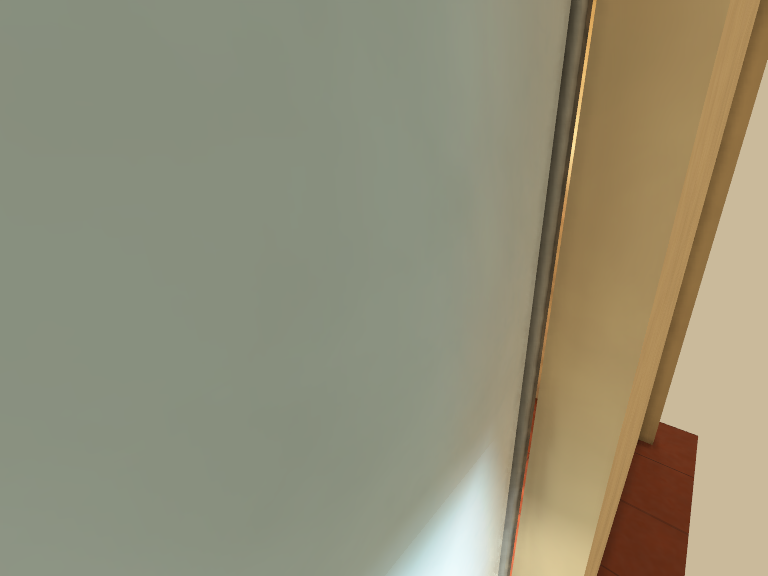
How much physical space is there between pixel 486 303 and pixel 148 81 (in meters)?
0.366

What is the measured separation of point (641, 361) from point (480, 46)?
0.504m

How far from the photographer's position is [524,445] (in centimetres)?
64.2

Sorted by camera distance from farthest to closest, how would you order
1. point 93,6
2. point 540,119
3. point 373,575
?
point 540,119 → point 373,575 → point 93,6

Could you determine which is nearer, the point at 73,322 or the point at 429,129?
the point at 73,322

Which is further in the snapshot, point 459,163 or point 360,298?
point 459,163

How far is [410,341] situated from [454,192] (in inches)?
5.49

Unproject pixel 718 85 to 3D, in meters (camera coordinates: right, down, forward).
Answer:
(0.478, -0.289, 0.500)

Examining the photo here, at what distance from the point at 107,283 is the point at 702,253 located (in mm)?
2565

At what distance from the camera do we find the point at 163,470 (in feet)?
0.569

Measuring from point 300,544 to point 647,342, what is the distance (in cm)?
56.5

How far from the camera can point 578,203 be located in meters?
0.474

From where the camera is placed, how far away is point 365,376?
27.6 centimetres

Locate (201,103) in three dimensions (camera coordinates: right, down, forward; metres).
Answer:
(-0.079, -0.080, 0.152)

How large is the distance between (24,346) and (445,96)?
11.39 inches

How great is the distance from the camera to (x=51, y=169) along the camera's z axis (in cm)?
12.2

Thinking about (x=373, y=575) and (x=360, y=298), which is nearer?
(x=360, y=298)

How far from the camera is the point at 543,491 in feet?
2.092

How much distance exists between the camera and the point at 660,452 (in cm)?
227.9

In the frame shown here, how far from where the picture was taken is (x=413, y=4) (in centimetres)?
23.1

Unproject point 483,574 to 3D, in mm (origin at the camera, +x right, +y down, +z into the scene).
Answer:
(191, 550, 672)

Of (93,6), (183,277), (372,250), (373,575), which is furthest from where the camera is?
(373,575)

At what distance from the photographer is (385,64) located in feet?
0.734
